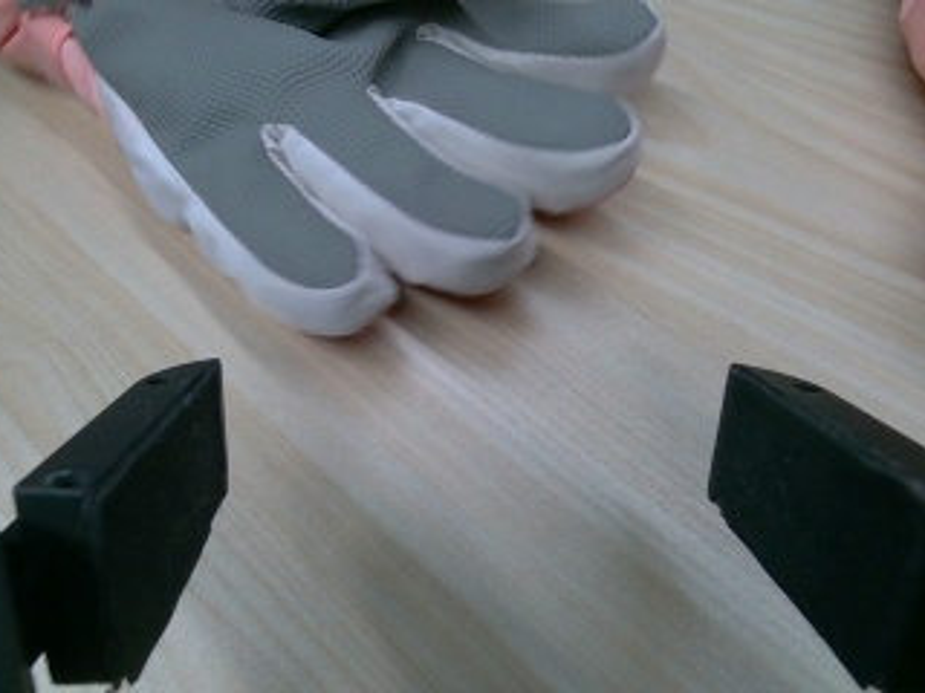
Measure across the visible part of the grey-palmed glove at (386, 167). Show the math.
Real size: about 11.9 cm
Edge pixels: (134, 167), (634, 167)
Size in the image = 634 - 134 = 500 px
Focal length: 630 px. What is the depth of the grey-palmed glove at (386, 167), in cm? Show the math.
Distance = focal length * real size / size in the image = 630 * 11.9 / 500 = 15.0 cm
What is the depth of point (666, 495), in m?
0.123
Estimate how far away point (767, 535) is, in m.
0.083
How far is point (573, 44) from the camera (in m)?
0.153
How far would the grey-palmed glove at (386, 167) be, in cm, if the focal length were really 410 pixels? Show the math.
Distance = focal length * real size / size in the image = 410 * 11.9 / 500 = 9.8 cm
